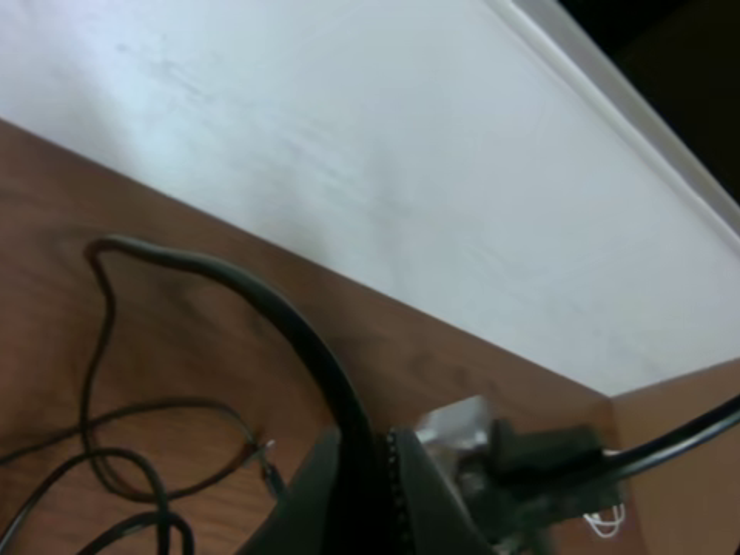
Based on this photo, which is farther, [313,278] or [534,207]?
[313,278]

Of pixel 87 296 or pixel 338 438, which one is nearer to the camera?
pixel 338 438

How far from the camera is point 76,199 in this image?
18.45 inches

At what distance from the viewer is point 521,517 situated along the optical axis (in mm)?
138

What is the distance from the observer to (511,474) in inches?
5.60

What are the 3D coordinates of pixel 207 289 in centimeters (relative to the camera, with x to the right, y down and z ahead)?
(-16.9, 1.2, 51.9)

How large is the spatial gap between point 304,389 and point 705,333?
66.1cm

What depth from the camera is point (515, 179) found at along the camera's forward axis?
51.9 centimetres

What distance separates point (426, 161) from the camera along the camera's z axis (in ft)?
1.633

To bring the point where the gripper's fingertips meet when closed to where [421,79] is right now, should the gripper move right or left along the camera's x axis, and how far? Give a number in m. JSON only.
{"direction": "right", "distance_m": 0.045}

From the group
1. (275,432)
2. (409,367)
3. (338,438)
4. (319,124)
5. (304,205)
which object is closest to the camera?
(338,438)

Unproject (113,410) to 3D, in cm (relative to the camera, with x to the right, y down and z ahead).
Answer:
(-21.3, 11.0, 41.1)

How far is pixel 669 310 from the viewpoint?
740 millimetres

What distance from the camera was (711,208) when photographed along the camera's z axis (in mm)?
565

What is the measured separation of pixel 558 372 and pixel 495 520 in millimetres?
843

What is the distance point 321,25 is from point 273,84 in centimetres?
6.8

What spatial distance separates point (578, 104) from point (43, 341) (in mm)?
497

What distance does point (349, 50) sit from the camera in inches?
15.80

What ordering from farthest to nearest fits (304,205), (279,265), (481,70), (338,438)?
(279,265) > (304,205) > (481,70) > (338,438)

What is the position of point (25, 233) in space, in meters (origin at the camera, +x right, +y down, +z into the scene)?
(-0.296, -0.038, 0.425)

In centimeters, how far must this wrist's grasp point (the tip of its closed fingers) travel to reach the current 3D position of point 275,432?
43.3

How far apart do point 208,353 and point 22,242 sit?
18.6cm

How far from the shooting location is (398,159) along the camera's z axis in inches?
19.52

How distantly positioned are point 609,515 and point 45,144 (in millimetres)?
953

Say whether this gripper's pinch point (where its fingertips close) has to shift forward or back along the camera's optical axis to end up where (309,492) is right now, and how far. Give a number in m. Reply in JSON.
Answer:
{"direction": "back", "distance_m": 0.028}

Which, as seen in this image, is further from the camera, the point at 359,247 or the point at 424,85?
the point at 359,247

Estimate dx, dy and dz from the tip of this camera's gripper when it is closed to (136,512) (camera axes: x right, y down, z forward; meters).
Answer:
(-0.183, 0.151, 0.295)
